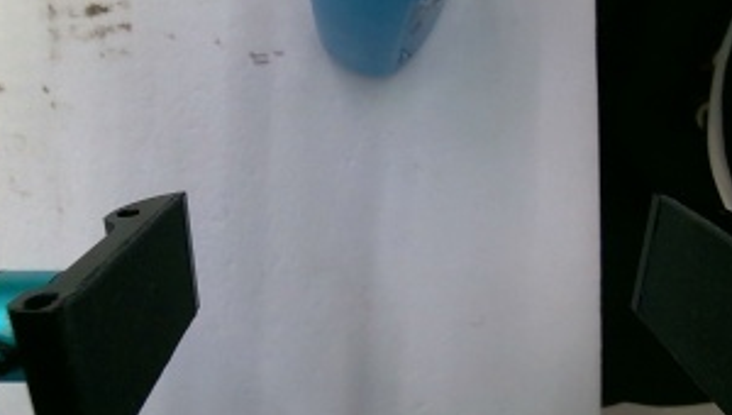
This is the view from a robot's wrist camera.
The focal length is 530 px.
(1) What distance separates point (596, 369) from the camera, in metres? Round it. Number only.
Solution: 0.26
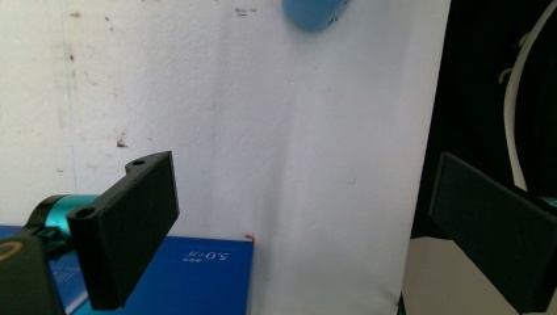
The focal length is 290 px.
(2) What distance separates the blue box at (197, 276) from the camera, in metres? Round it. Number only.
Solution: 0.20
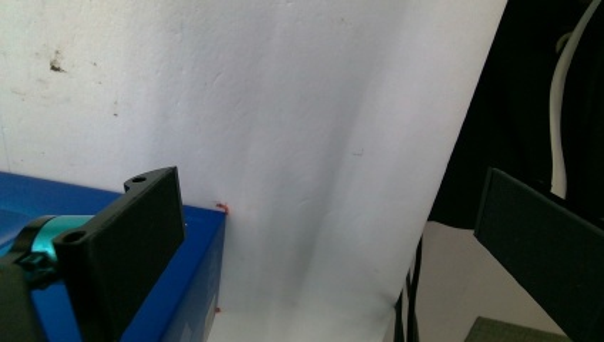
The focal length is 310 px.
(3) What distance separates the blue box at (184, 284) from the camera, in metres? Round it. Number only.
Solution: 0.15
